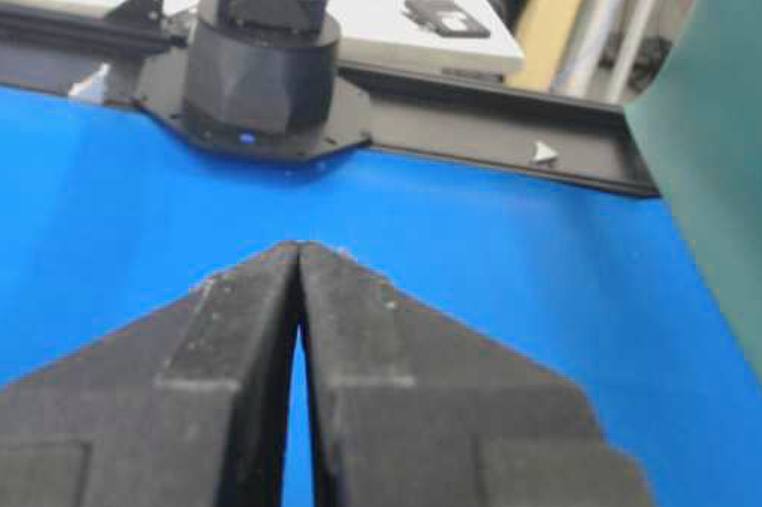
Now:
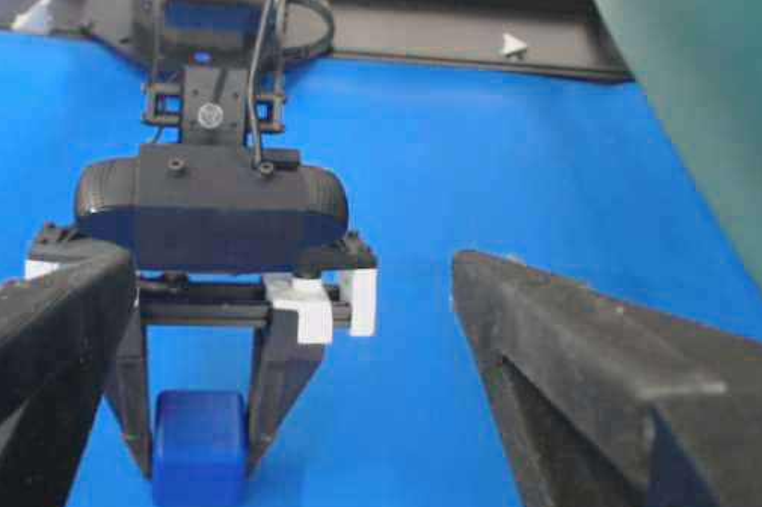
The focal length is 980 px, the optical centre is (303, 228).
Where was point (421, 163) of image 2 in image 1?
[450, 259]
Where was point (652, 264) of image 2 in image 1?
[670, 377]
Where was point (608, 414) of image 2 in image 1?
on the gripper
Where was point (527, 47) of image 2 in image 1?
[557, 156]
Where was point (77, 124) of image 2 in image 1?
[123, 192]
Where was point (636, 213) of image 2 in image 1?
[656, 326]
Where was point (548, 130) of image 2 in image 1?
[574, 238]
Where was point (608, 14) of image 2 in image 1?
[638, 132]
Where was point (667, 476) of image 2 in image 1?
on the gripper
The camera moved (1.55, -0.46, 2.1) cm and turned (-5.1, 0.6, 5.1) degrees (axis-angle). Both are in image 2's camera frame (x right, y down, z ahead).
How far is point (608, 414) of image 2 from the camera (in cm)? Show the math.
Match in image 1: it moves with the camera, so can't triangulate
Depth by eye ≈ 9.7 cm
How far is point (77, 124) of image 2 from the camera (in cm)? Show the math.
Match in image 1: (123, 192)
Lens distortion: small
Without the rotation = (123, 192) rotated by (5.1, -0.6, -5.1) degrees = (105, 121)
Parallax in x = 105 - 77 = 28 px
Pixels from centre = 105 - 303 = -198 px
Depth = (focal length * move right - pixels from centre * move ahead) / parallax = (980 * 1.55 - (-198) * 2.1) / 28 = (1519 - (-415.8)) / 28 = 1934.8 / 28 = 69.1 cm
